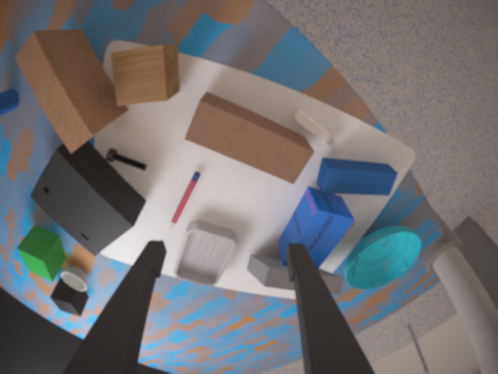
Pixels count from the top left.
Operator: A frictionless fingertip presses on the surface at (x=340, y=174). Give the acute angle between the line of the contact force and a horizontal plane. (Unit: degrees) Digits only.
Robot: 89
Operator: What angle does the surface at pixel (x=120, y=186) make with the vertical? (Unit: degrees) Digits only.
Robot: 0
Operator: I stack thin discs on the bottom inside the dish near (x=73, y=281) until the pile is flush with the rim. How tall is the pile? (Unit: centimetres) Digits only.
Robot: 1.9
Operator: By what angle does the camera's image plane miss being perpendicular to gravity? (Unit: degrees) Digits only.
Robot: 32
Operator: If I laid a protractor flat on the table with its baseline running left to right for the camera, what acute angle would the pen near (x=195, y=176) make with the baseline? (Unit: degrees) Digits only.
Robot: 60
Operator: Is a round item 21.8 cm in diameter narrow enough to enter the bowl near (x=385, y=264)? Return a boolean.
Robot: false
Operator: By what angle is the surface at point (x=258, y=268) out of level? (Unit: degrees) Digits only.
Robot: 90
